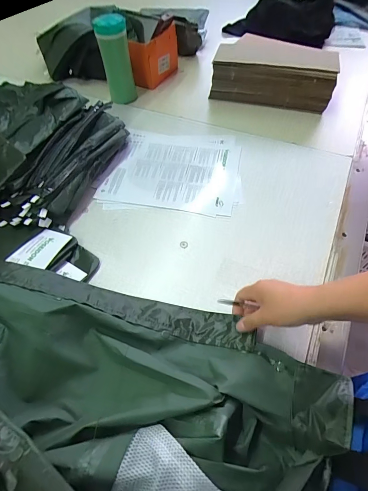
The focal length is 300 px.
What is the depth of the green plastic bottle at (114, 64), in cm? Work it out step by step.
Endpoints: (107, 14), (122, 104)
Real span ≈ 22.5 cm
Apparent span = sqrt((122 - 107)^2 + (104 - 14)^2) = 91 px
Distance = focal length * real span / apparent span = 300 * 22.5 / 91 = 74.2 cm
